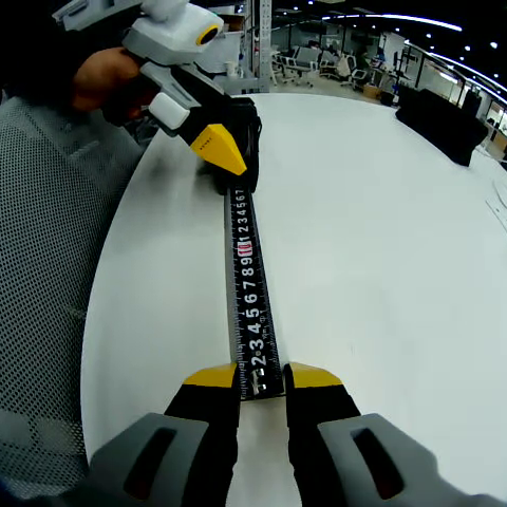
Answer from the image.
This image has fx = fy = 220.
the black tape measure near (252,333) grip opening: 24 millimetres
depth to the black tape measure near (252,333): 125 millimetres
